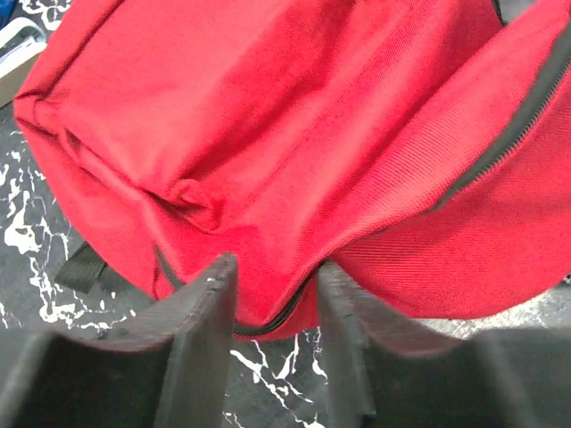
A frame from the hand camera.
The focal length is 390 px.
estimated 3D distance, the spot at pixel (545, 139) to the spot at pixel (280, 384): 222 mm
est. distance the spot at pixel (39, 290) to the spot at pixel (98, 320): 62 mm
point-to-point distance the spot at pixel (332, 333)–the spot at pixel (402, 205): 50 mm
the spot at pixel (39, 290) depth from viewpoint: 318 mm
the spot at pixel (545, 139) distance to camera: 154 mm
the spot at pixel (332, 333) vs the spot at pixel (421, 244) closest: the spot at pixel (332, 333)
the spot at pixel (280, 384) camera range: 274 mm
